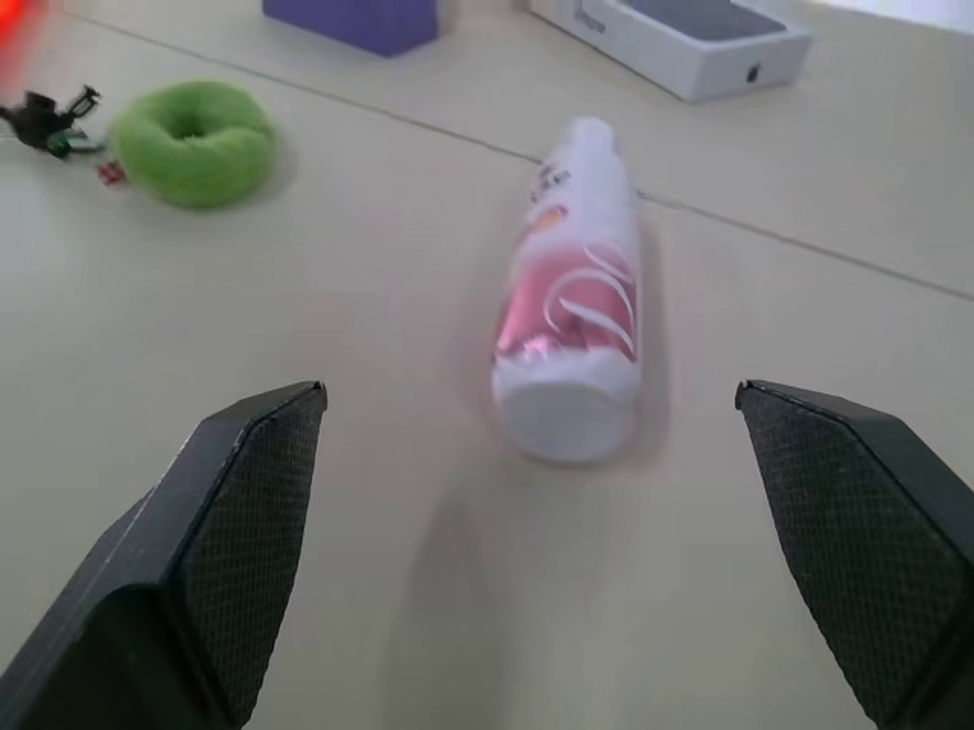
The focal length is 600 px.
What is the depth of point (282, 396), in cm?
8.6
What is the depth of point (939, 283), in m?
0.234
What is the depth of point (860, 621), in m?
0.069
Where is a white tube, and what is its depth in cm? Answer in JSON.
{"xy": [571, 326], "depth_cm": 14.2}
